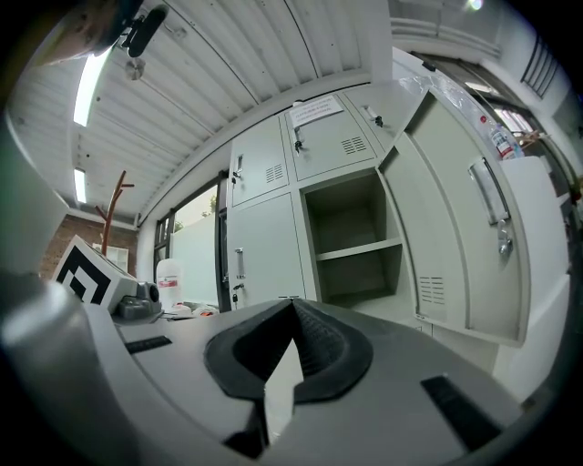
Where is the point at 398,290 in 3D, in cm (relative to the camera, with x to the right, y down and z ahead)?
(38.5, 21.4, 41.5)

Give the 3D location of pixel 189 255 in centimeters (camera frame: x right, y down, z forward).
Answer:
(-157.7, 34.0, 177.7)

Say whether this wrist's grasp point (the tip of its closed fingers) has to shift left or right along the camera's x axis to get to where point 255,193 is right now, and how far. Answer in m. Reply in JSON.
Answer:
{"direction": "left", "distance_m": 0.137}

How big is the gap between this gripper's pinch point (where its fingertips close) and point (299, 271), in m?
0.273

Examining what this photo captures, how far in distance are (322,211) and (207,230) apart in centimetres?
166.9

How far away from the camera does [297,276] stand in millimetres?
372

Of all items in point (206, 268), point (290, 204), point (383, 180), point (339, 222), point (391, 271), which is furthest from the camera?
point (206, 268)

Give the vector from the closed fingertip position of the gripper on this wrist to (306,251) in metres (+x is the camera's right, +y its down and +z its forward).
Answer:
(0.041, -0.001, 0.269)

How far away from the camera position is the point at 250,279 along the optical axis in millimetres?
429

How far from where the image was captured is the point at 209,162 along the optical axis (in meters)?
1.590

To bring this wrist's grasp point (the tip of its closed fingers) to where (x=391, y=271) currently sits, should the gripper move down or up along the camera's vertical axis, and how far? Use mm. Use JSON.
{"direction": "down", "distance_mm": 105}

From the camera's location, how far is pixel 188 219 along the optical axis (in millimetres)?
2067

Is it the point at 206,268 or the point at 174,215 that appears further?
the point at 174,215

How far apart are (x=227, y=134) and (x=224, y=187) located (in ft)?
2.242

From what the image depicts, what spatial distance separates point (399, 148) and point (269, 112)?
1.549 meters

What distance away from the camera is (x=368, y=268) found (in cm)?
64.4

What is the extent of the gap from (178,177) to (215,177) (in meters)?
0.639

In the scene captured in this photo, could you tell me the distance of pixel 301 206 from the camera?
408 mm

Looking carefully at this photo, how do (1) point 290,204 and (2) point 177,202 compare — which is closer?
(1) point 290,204

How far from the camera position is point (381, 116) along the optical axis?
323mm

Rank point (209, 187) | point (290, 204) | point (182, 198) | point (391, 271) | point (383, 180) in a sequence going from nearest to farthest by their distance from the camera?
point (383, 180)
point (290, 204)
point (391, 271)
point (209, 187)
point (182, 198)

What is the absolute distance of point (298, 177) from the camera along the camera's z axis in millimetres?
432

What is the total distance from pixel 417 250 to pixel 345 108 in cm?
56.2

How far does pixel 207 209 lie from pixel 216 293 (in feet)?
3.965

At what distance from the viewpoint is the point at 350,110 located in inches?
15.96

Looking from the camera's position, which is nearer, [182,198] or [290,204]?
[290,204]

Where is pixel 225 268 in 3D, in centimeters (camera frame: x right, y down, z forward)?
(-77.1, 40.5, 142.3)
